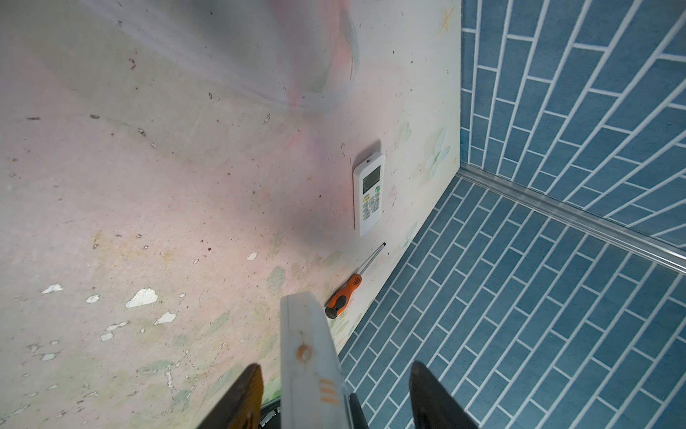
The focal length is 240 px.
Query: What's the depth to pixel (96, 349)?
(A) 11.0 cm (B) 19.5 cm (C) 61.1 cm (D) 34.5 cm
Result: B
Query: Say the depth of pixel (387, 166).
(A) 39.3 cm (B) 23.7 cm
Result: A
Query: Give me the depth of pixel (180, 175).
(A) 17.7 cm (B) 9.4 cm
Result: A
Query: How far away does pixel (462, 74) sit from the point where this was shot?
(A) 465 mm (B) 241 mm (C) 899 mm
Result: A
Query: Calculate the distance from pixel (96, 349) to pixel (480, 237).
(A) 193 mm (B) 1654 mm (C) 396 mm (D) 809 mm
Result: D
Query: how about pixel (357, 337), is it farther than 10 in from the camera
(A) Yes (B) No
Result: A
